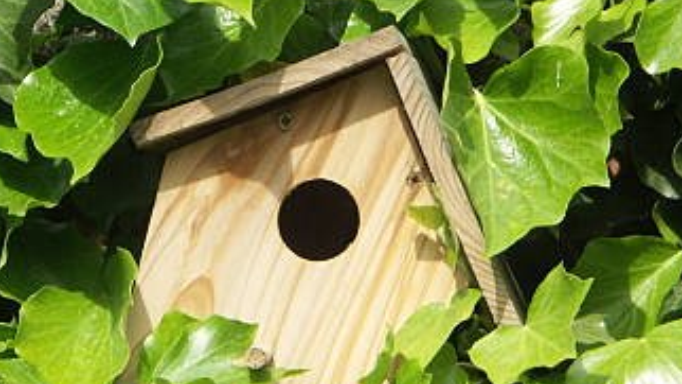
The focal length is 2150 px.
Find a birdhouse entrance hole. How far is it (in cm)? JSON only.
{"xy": [318, 219], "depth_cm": 93.1}
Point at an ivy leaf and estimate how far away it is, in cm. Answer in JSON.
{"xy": [526, 141], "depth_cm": 79.5}
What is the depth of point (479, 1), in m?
0.83
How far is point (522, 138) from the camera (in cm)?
79.6
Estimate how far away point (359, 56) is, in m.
0.81
